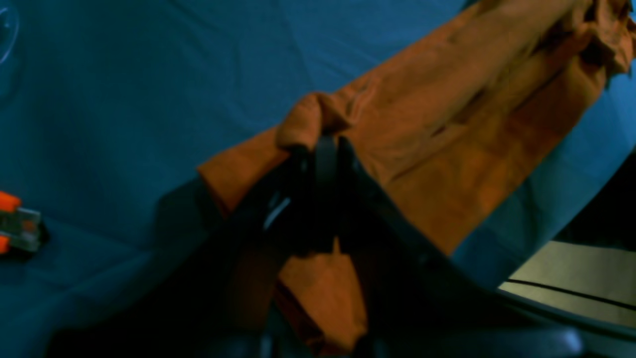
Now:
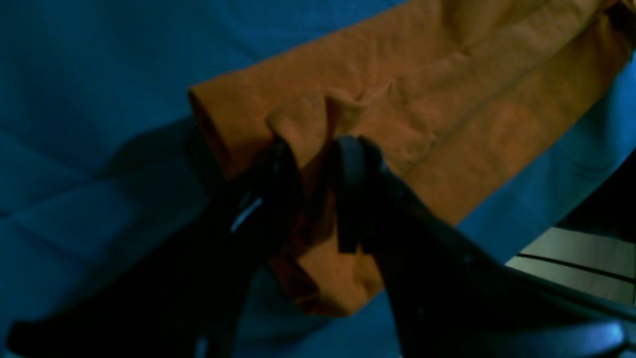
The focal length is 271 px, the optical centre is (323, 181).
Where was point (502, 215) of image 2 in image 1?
[487, 248]
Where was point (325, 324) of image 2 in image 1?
out of view
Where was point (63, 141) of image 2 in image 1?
[114, 223]
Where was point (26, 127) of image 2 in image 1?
[86, 215]
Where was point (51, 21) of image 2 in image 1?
[104, 131]
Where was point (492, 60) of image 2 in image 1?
[459, 118]
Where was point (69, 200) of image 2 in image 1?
[118, 269]
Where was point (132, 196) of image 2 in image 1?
[167, 262]
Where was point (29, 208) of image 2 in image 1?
[87, 279]
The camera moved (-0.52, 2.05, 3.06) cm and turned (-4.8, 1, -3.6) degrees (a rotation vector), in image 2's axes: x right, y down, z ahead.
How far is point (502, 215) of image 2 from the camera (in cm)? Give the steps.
Match in image 1: (487, 248)
Lens distortion: small
Corrected for the turn = (487, 248) rotated by (4.8, -1, 3.6) degrees = (474, 233)
Parallax in x = 474 - 502 = -28 px
Pixels from centre = 474 - 323 = 151 px
Depth = (focal length · move right - pixels from centre · move ahead) / parallax = (271 · (-0.52) - 151 · 3.06) / (-28) = (-140.92 - 462.06) / (-28) = -602.98 / (-28) = 21.5 cm
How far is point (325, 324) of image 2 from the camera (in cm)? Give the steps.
Match in image 1: out of view, so can't triangulate
Estimated depth ≈ 16.8 cm
